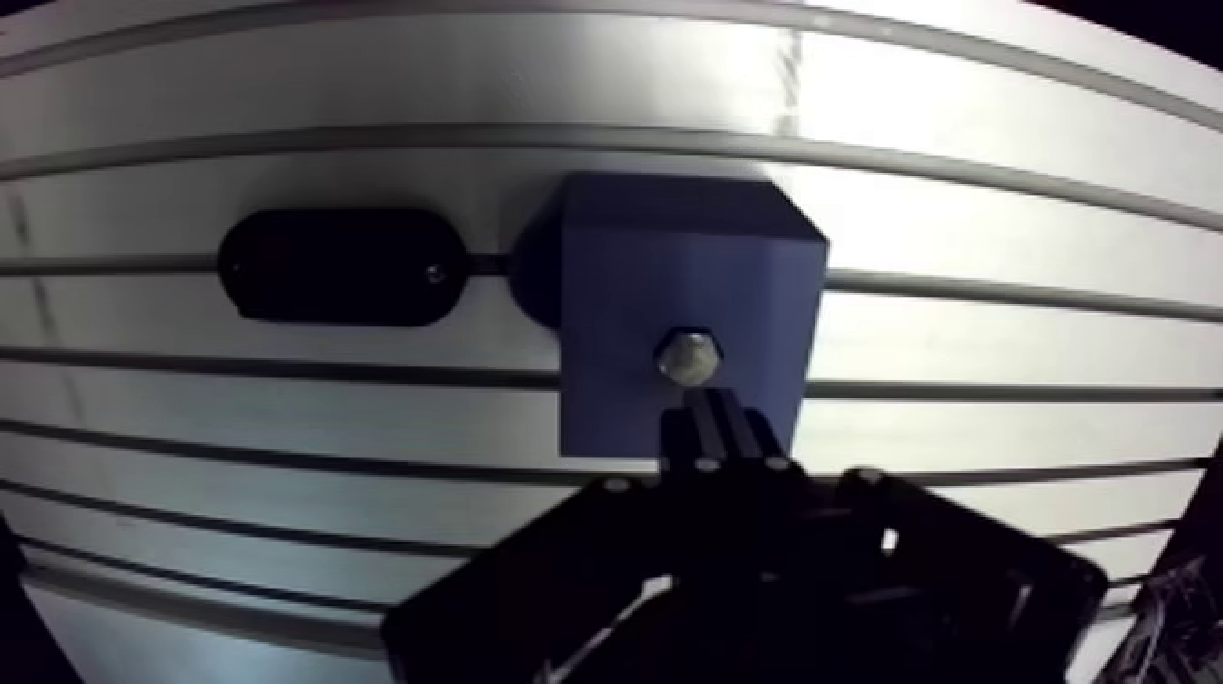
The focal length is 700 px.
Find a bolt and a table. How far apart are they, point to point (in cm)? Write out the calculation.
Bolt: pixel (688, 359), depth ≈ 19.9 cm
Table: pixel (1020, 208), depth ≈ 24.5 cm
Offset across the image ≈ 16.3 cm
Depth offset = 24.5 - 19.9 = 4.6 cm
Straight-line distance = sqrt(offset across the image^2 + depth offset^2) = sqrt(16.3^2 + 4.6^2) = 16.9 cm
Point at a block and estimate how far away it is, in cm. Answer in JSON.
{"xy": [728, 264], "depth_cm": 18.9}
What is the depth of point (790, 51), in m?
0.223
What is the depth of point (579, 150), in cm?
24.4
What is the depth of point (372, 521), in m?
0.325
